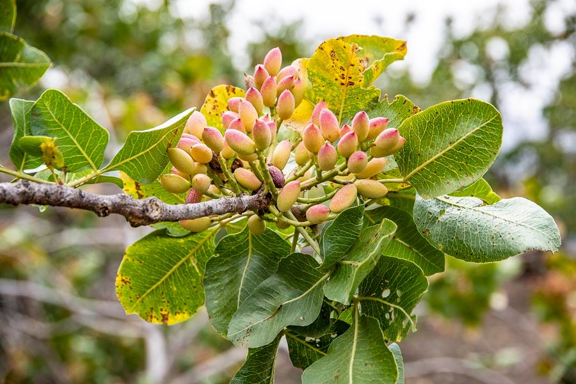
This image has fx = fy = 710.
How far is the pistachio cluster located at x=271, y=157 from me, looking through this camera? I need it in m.
0.44m
How far should the jaws open to grab the yellowing leaf with brown spots located at x=164, y=275? I need it in m.
0.06m
How big is the unripe green pistachio located at x=370, y=188 along its longest side? I need it in m.
0.02m
How wide is the unripe green pistachio located at x=370, y=188 from the gripper's point of view? I need it in m.
0.01m
What's the pistachio cluster located at x=271, y=157's width? I need it in m.
0.14m
how big is the green leaf located at x=486, y=226 lengthwise
I need it in m.
0.08m
Please compute the straight-line distance between the unripe green pistachio located at x=370, y=188 and the yellowing leaf with brown spots located at x=164, y=275. I need it in m.
0.16m
